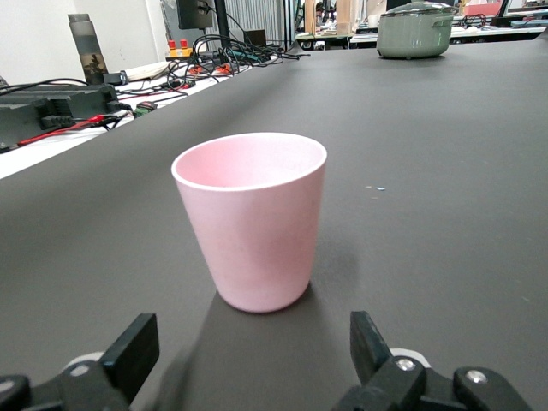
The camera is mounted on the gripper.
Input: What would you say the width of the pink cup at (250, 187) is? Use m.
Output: 0.064
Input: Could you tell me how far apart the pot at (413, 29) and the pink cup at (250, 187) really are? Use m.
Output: 1.187
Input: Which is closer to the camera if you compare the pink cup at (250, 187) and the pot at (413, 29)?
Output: pink cup
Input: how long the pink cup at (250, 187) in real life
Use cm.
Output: 9.7
